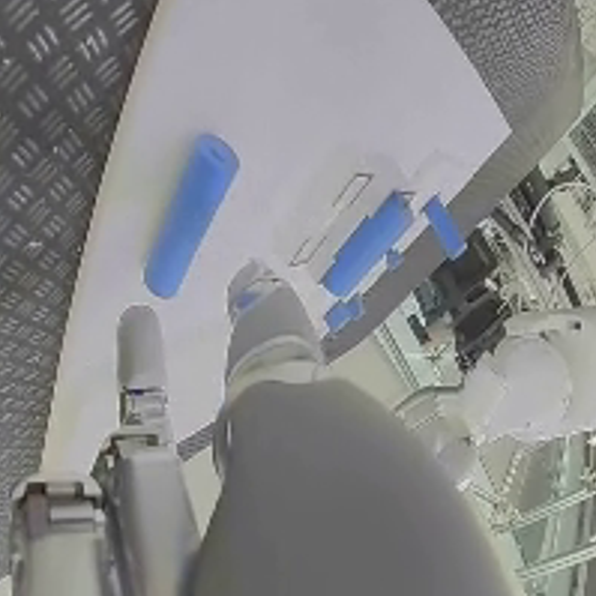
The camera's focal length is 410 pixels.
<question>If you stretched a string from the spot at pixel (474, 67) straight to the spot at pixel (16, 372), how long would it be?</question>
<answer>The segment joining the spot at pixel (474, 67) and the spot at pixel (16, 372) has a length of 268 millimetres.</answer>
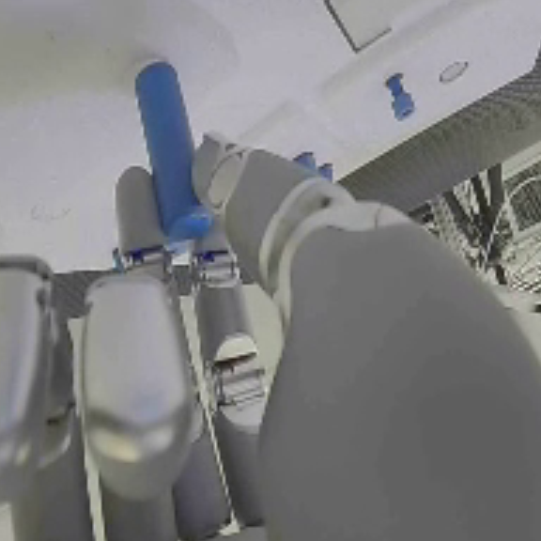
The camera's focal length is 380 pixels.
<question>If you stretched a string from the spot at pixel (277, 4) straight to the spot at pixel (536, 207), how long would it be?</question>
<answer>The segment joining the spot at pixel (277, 4) and the spot at pixel (536, 207) has a length of 3013 millimetres.</answer>
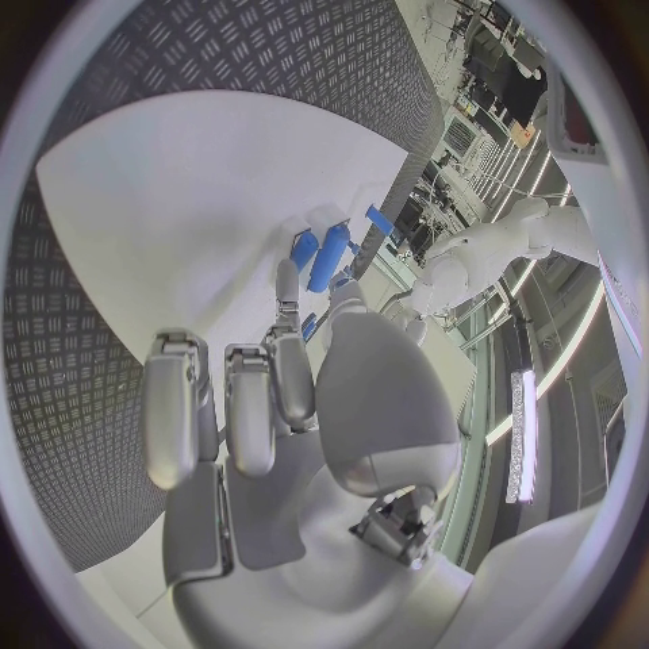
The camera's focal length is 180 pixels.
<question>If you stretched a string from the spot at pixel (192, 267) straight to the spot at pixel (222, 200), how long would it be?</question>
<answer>The segment joining the spot at pixel (192, 267) and the spot at pixel (222, 200) has a length of 31 millimetres.</answer>
